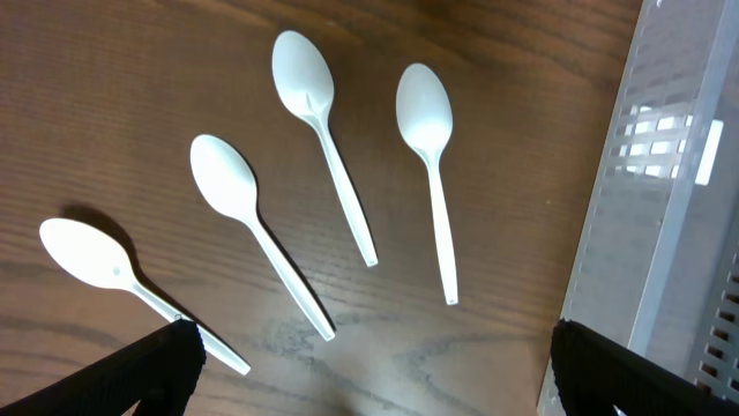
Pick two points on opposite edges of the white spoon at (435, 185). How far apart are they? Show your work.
Real size ≈ 17.0 cm
Edge pixels: (415, 63), (455, 303)
Size in the image = √((455 - 415)² + (303 - 63)²) = 243 px
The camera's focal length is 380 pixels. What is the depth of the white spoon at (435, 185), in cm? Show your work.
Depth = focal length × real size / size in the image = 380 × 17.0 / 243 = 26.6 cm
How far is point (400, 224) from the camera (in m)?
0.27
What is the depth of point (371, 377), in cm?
27.9
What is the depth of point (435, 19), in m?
0.25
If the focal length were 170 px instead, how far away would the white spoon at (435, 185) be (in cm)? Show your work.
Depth = focal length × real size / size in the image = 170 × 17.0 / 243 = 11.9 cm
